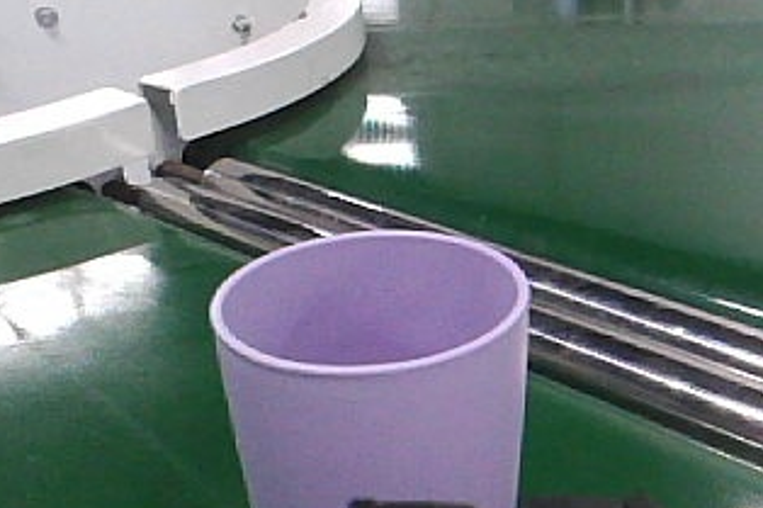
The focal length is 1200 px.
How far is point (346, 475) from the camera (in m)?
0.269
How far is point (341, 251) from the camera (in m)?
0.319
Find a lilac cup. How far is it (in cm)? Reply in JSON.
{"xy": [368, 407], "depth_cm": 25.9}
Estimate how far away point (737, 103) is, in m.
0.724
